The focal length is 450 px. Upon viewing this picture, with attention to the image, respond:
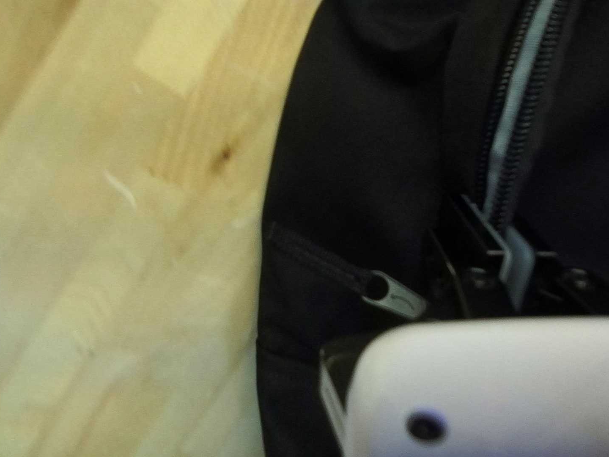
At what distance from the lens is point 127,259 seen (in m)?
0.228

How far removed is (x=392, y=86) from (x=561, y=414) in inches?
6.62

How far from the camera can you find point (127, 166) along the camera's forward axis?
8.38 inches

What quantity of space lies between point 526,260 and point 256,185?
15.4 centimetres

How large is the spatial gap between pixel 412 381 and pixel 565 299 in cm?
6.3

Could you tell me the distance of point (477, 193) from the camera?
0.495ft

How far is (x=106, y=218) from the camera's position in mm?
217

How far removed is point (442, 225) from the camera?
0.506 ft

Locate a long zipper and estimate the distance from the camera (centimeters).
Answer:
[527,84], 13.5 centimeters

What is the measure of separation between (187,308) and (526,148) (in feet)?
0.624

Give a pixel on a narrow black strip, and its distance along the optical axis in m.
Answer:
[319, 259], 0.225 m

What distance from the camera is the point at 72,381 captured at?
0.239 m

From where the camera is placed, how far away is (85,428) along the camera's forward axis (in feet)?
0.824

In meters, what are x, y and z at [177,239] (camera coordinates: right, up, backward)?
(-0.067, -0.006, -0.236)

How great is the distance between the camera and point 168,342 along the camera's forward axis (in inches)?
10.04

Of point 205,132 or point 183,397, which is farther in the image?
point 183,397

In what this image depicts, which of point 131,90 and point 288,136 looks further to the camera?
point 288,136

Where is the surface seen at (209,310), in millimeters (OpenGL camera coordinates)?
(-55, -48, -259)

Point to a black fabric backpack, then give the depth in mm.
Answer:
(373, 144), 209 mm

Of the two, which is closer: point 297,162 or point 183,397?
point 297,162

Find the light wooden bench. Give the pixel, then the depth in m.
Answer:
(68, 211), 0.209 m
